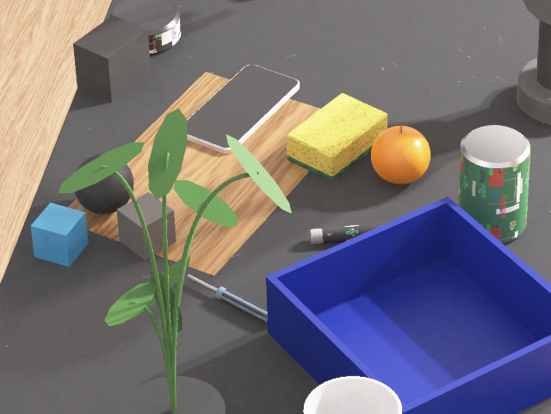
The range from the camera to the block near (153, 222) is 249 cm.
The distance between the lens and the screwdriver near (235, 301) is 243 cm.
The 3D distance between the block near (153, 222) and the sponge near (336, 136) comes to 25 cm.
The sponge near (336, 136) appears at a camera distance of 261 cm.
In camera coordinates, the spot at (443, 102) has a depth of 271 cm.
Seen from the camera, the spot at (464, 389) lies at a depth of 224 cm.
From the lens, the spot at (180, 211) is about 257 cm away.
